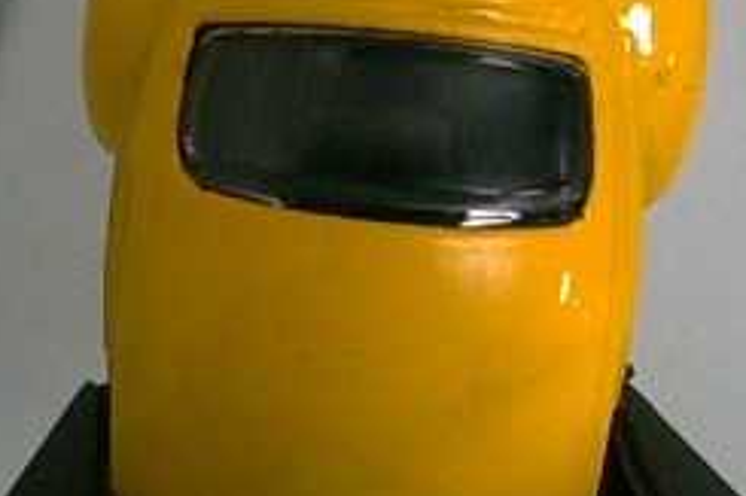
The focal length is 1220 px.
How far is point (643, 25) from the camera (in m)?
0.087
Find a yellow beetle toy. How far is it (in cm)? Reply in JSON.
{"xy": [388, 220], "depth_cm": 7.8}
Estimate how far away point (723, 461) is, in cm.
25.7
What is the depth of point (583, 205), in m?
0.079
